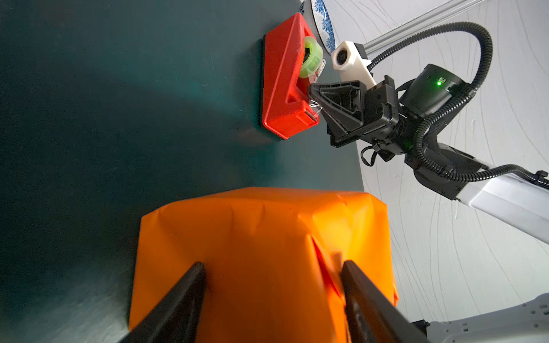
The camera sees the spot at (88, 172) at a depth of 12 cm.
Checking the spot at (445, 267) against the spot at (407, 119), the one with less depth is the spot at (407, 119).
The spot at (444, 225) has a depth from the camera of 58 cm.
A straight line from the spot at (264, 175) to the spot at (445, 267) would be 68 cm long.
The distance between the lens and the spot at (230, 72) is 24 cm.
Of the spot at (93, 189) and the spot at (264, 175), nearest the camera position is the spot at (93, 189).
Taking depth into account, the spot at (407, 119) and the spot at (93, 189) are 33 cm apart.
